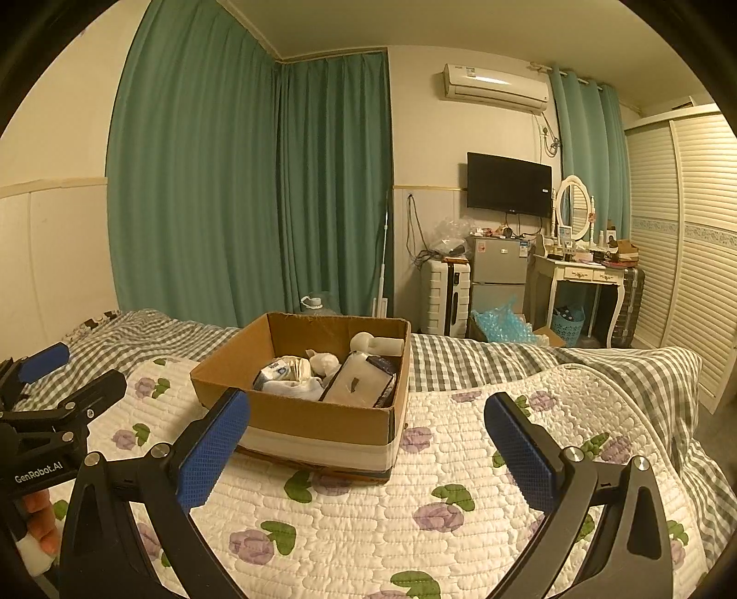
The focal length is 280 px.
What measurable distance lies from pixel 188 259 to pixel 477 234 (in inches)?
67.95

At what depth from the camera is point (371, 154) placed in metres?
1.995

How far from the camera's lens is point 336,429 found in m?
0.234

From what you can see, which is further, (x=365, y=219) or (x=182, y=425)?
(x=365, y=219)

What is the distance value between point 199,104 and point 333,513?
5.620 ft

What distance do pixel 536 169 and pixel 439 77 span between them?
1.088 metres

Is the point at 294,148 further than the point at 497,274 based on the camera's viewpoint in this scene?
Yes

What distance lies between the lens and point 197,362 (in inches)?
16.89

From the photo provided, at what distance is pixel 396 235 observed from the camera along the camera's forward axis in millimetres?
2121

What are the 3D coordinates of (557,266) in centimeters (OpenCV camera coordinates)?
(128.6, -29.1, 160.5)

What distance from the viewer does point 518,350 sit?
507mm

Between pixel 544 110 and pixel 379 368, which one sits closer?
pixel 379 368

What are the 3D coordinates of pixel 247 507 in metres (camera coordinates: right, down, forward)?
(-0.127, 0.209, 0.225)

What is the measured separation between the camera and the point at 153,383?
1.175 feet

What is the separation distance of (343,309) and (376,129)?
4.960 feet

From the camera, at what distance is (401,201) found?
2038 mm

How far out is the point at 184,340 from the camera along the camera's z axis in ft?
1.831

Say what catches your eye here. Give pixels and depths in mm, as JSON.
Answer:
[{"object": "blue-and-white pack", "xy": [277, 371], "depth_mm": 342}, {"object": "open cardboard box", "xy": [318, 417], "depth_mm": 232}, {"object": "dressing table", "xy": [585, 272], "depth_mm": 1573}]
